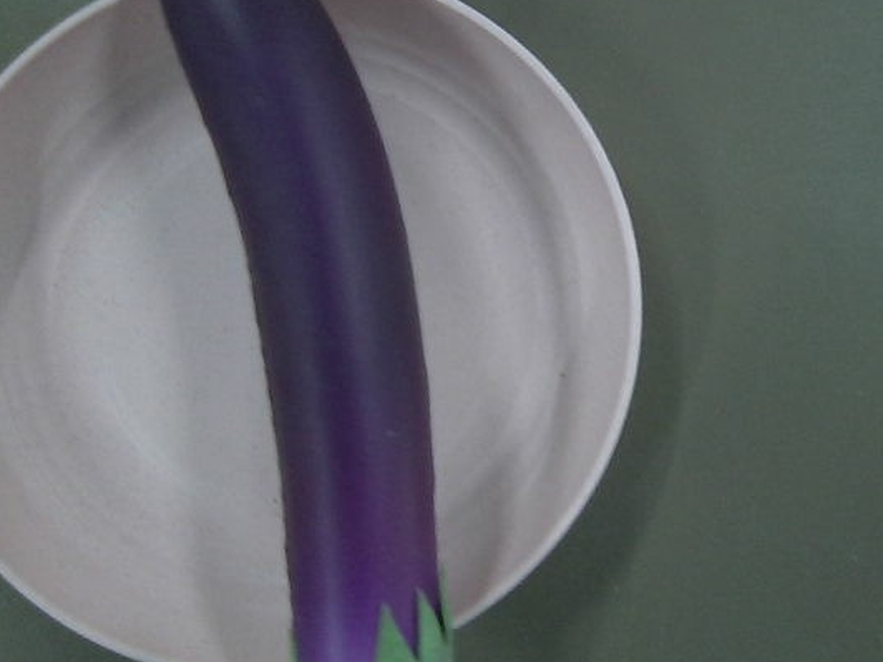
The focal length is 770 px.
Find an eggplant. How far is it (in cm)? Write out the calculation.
Position in the image: (269, 68)
Edge pixels: (255, 301), (410, 270)
Size in pixels = √((410 - 255)² + (301 - 270)²) = 158 px
Real size ≈ 3.6 cm
Depth = focal length × real size / size in pixels = 770 × 3.6 / 158 = 17.5 cm
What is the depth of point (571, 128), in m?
0.22
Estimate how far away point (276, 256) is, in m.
0.17
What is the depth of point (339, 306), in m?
0.17
